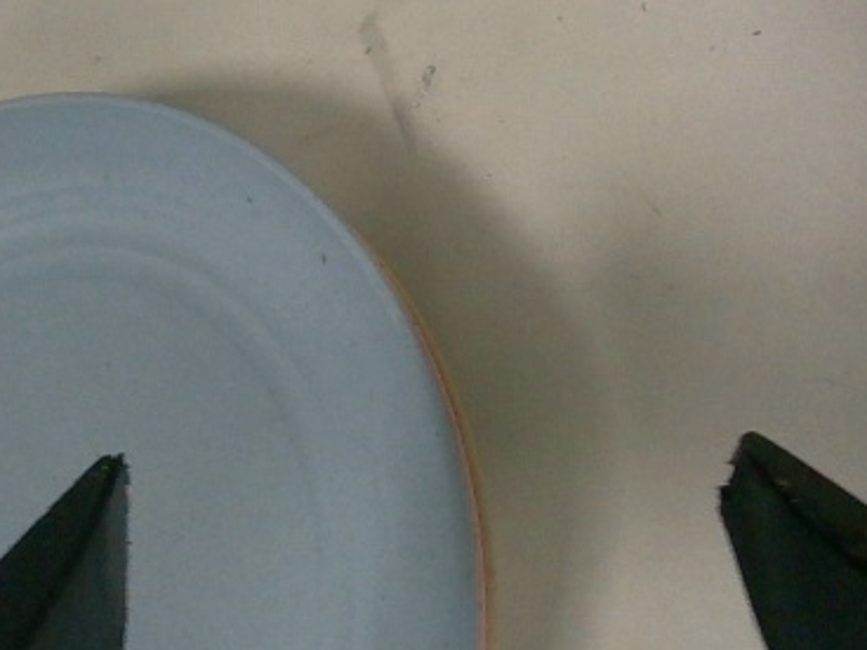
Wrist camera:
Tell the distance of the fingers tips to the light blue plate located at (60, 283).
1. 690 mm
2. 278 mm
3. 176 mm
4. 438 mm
3
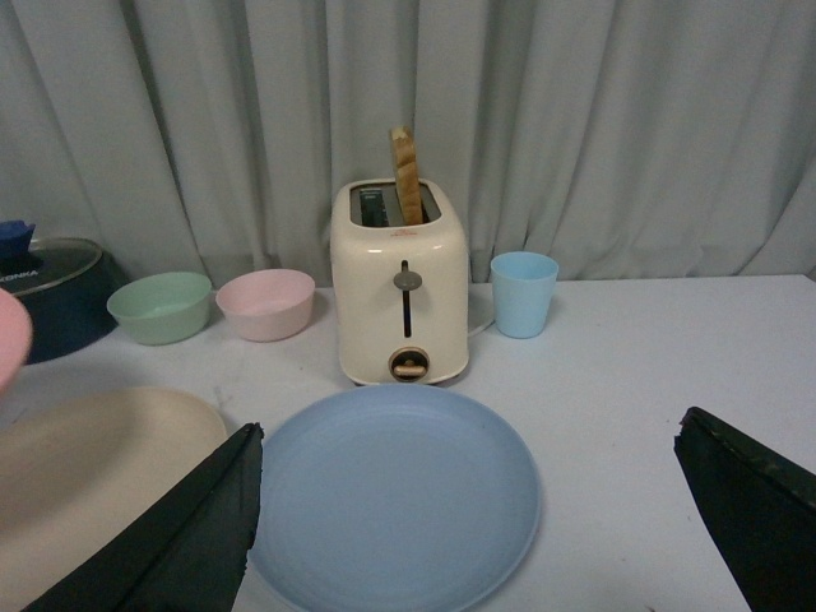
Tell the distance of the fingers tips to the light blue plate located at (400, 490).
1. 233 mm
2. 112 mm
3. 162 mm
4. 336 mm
4
